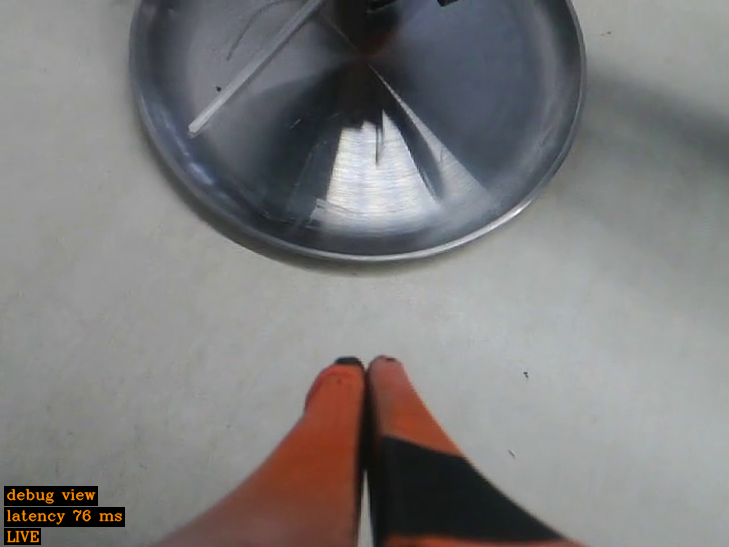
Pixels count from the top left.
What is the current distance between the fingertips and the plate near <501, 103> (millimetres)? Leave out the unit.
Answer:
255
